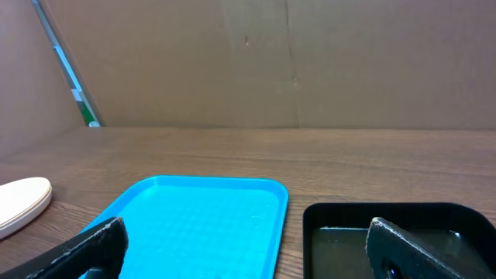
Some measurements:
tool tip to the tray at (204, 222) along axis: 0.22 metres
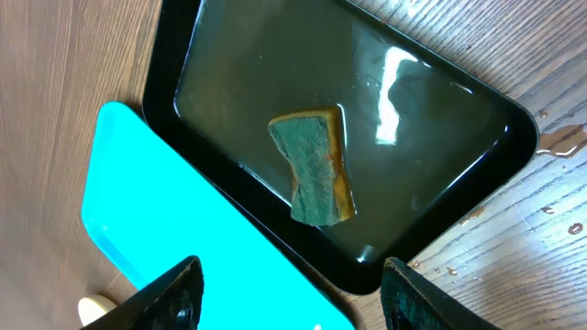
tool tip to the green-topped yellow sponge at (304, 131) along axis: 0.15 metres
